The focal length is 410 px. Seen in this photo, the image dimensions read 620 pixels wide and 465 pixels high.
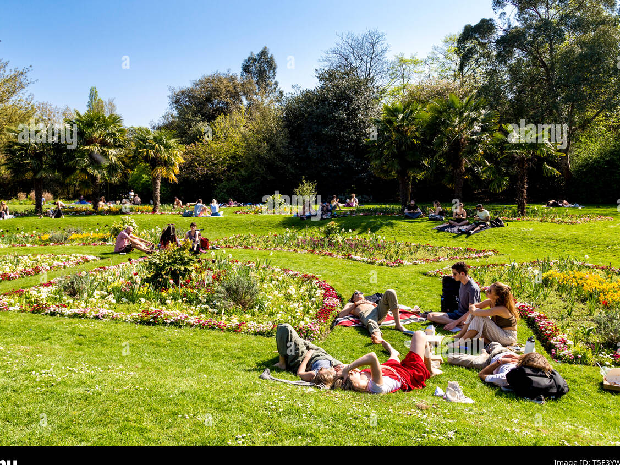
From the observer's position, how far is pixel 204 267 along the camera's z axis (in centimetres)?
978

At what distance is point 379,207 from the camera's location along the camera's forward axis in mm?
22443

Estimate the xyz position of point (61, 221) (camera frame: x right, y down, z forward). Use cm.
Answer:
(-1174, -53, 1890)

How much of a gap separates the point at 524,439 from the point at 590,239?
12.2 meters

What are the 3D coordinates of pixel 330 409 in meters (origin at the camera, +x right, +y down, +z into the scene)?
(0.21, 1.78, 4.16)

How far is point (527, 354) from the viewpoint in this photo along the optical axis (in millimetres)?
5018

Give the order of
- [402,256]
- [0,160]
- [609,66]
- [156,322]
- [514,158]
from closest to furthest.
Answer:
[156,322]
[402,256]
[514,158]
[609,66]
[0,160]

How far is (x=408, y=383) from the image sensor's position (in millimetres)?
5005

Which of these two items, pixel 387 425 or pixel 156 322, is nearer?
pixel 387 425

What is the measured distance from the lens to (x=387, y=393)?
15.7 feet

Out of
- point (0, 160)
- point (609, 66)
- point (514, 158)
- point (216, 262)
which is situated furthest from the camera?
point (0, 160)

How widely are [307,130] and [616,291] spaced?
2383 cm

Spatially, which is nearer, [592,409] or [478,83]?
[592,409]

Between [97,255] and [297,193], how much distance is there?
1143 centimetres

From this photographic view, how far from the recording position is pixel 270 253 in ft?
43.4

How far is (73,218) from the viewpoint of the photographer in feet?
64.3

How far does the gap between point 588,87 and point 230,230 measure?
21.6 meters

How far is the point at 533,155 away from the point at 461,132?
831 cm

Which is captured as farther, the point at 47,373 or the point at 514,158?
the point at 514,158

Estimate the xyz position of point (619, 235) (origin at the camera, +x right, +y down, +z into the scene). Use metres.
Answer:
(10.01, 0.08, 13.77)

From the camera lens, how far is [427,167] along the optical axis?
66.4 feet

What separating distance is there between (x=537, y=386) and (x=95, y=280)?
8.32 metres

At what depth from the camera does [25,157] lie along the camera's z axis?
22071 mm
